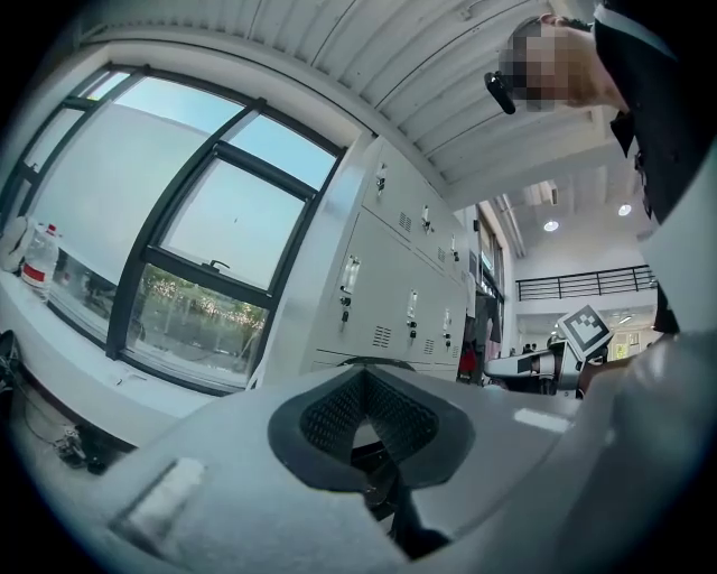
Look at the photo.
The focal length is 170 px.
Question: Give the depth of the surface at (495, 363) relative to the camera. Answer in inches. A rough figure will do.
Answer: Around 7 in.

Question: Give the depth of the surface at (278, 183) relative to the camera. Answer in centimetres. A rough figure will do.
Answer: Around 103 cm.

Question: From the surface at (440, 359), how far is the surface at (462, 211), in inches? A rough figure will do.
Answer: Around 93 in.

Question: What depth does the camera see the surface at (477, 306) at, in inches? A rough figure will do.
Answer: Around 58 in.

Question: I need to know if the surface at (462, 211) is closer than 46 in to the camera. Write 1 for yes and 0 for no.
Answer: 0

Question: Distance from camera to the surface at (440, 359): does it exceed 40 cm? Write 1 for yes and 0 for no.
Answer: 1

